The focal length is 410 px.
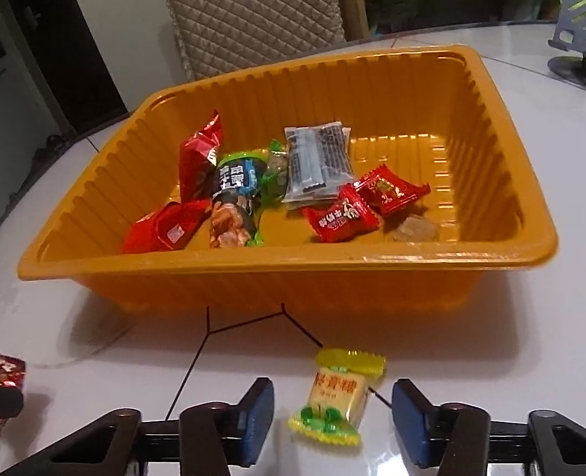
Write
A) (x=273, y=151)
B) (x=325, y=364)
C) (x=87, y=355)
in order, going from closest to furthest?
(x=325, y=364)
(x=87, y=355)
(x=273, y=151)

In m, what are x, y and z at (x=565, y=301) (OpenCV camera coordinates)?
(0.142, 0.030, 0.180)

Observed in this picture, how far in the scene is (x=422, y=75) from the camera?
0.282 m

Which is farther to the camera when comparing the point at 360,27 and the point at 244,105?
the point at 360,27

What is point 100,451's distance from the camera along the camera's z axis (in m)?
0.073

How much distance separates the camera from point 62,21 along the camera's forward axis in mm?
2281

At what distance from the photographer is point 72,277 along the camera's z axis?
7.72 inches

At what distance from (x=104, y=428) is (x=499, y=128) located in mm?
207

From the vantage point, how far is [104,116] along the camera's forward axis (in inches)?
111.30

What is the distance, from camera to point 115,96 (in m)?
2.713

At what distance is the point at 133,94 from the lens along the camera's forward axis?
131.3cm

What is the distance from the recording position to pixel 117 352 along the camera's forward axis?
0.236 meters

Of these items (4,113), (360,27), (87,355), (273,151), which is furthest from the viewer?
(4,113)

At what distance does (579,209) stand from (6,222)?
59.1 cm

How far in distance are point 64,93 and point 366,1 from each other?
2516 mm

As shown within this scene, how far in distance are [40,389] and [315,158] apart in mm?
247

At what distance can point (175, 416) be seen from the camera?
7.68 inches

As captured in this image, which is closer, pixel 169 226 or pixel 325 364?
pixel 325 364

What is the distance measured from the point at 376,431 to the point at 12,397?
200 mm

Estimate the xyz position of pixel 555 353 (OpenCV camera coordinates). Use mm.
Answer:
(126, 53, 163)

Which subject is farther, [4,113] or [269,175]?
[4,113]

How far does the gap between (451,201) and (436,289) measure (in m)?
0.087

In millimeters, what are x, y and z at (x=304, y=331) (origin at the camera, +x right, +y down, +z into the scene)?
(6, 49, 212)
